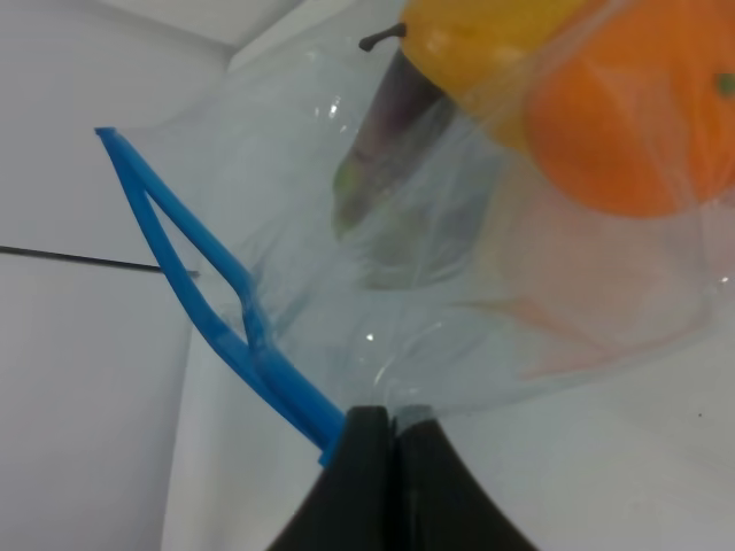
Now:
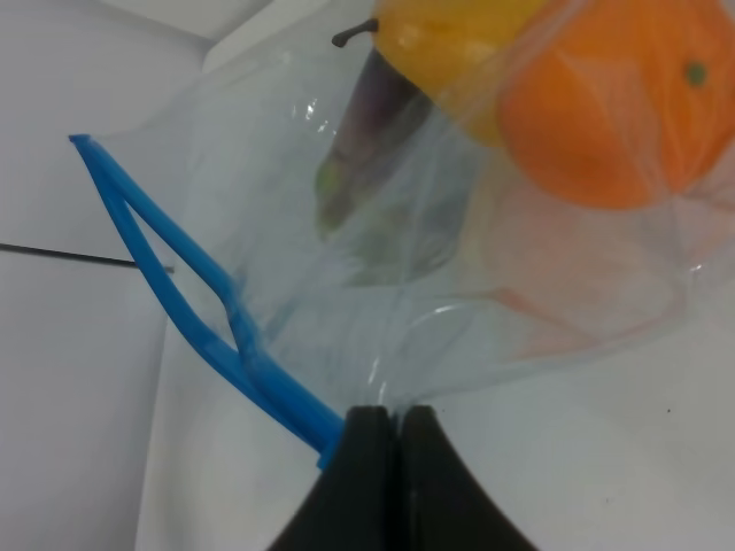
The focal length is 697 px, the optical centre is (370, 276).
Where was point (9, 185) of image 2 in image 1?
[38, 192]
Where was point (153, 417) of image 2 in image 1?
[178, 420]
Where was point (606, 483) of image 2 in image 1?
[632, 495]
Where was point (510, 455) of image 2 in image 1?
[533, 464]
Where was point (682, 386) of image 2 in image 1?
[710, 396]
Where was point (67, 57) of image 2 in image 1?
[93, 66]
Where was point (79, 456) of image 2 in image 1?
[106, 459]
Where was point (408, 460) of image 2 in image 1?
on the gripper
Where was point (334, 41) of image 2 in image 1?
[361, 45]
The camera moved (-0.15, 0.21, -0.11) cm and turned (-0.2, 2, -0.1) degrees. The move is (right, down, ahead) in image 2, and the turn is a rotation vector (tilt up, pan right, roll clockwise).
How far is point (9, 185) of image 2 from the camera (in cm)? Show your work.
Same point in image 1: (38, 192)
Lens distortion: small
Corrected for the turn = (38, 192) rotated by (0.2, -2, 0.1) degrees = (8, 187)
Disparity in y = 187 - 185 = 2 px, too small to triangulate
Depth by eye: about 68.5 cm
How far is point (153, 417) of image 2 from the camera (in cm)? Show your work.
Same point in image 1: (178, 420)
Lens distortion: small
Corrected for the turn = (178, 420) rotated by (0.2, -2, 0.1) degrees = (151, 419)
Disparity in x = 151 - 153 = -2 px, too small to triangulate
Depth by eye: about 73.7 cm
